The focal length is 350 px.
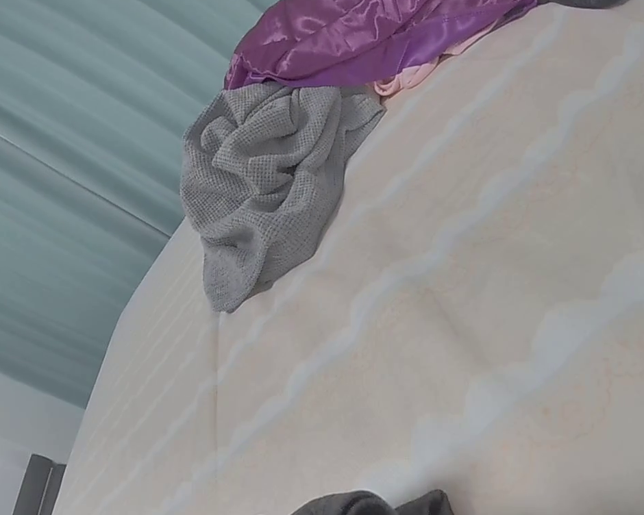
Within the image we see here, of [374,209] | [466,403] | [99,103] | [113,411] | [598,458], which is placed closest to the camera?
[598,458]

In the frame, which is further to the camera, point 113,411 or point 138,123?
point 138,123

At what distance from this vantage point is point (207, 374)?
0.925ft

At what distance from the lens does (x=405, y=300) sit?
0.155 meters

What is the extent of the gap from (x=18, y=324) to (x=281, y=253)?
227.5 cm

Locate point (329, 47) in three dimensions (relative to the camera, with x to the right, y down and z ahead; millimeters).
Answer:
(7, -187, 304)

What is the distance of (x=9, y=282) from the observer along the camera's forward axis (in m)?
1.535

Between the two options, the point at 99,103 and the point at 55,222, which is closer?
the point at 99,103

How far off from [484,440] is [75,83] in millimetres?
1692

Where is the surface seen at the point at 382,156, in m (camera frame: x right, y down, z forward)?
(0.044, -0.074, 0.261)

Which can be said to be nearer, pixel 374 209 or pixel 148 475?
pixel 374 209

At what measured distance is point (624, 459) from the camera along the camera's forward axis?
61 millimetres

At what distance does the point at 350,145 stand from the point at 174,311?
1.229 feet

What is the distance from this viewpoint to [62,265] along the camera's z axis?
1567 mm

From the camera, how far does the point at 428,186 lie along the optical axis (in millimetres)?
194

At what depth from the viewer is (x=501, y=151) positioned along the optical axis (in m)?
0.165

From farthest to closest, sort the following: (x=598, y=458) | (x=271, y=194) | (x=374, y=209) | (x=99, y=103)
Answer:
(x=99, y=103) → (x=271, y=194) → (x=374, y=209) → (x=598, y=458)

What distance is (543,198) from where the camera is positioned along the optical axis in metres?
0.130

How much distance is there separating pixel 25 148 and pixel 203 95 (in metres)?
0.823

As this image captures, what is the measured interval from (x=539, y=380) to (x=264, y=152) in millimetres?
243

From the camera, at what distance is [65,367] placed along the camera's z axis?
187.5cm

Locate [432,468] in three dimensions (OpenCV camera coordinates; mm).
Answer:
(37, 66, 98)

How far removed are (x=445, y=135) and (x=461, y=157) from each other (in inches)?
1.30
